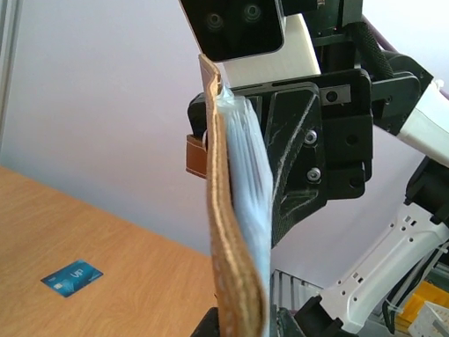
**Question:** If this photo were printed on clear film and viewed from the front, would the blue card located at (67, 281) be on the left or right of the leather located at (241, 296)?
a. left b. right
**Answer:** a

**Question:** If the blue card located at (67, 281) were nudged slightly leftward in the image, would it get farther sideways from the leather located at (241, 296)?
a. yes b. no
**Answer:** a

